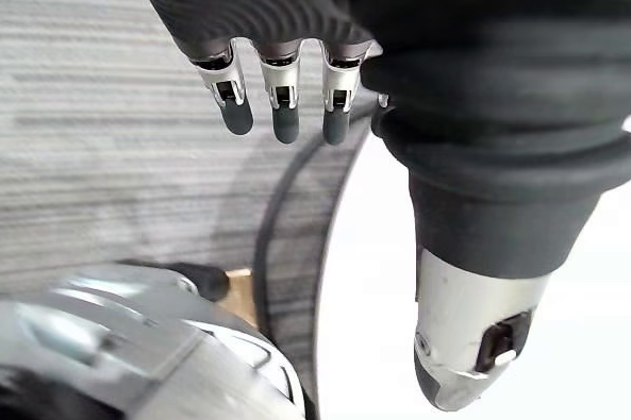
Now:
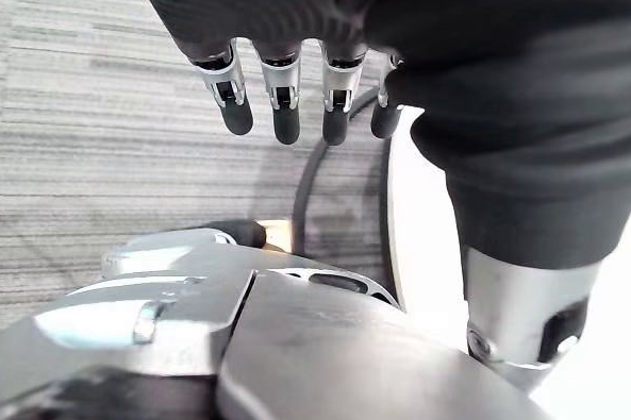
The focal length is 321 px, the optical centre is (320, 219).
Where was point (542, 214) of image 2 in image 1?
on the gripper
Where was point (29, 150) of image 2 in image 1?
out of view
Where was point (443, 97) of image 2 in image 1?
on the gripper
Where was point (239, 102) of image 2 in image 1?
on the gripper
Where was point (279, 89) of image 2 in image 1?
on the gripper
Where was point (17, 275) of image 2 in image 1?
out of view
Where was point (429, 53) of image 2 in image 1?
on the gripper
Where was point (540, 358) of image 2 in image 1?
on the gripper
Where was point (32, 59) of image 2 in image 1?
out of view
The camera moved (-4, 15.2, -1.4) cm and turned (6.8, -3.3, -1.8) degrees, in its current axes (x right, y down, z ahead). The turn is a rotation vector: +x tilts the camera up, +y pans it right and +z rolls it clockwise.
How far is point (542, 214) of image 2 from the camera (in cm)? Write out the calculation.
Match in image 1: it moves with the camera, so can't triangulate
Depth by eye ≈ 5.9 cm
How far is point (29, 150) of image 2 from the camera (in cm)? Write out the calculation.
Match in image 1: out of view, so can't triangulate
Depth by eye ≈ 51.1 cm
